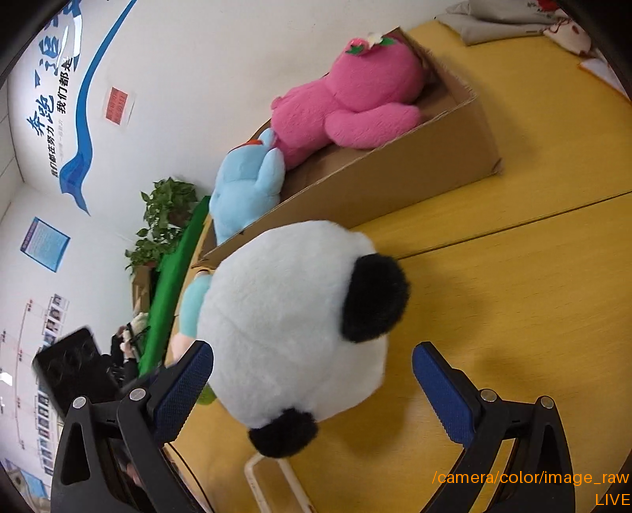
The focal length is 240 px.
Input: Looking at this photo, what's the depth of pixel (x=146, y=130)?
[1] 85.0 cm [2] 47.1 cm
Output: [1]
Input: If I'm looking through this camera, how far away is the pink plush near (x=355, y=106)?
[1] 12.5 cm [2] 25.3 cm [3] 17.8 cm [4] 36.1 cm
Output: [2]
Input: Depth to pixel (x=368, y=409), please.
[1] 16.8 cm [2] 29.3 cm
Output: [1]
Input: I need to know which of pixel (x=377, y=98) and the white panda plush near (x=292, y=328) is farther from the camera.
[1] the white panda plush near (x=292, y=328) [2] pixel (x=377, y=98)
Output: [2]
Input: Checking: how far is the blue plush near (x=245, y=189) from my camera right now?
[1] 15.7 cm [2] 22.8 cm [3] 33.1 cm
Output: [3]
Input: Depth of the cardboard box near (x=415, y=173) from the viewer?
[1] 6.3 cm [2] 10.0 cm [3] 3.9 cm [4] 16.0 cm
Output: [4]
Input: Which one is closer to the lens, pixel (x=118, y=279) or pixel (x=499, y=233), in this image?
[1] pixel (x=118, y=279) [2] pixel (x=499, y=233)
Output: [2]
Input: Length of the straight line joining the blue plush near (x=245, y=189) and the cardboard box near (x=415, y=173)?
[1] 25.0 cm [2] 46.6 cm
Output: [1]
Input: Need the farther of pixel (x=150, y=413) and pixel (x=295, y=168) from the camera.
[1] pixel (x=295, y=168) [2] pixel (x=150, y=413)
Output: [1]
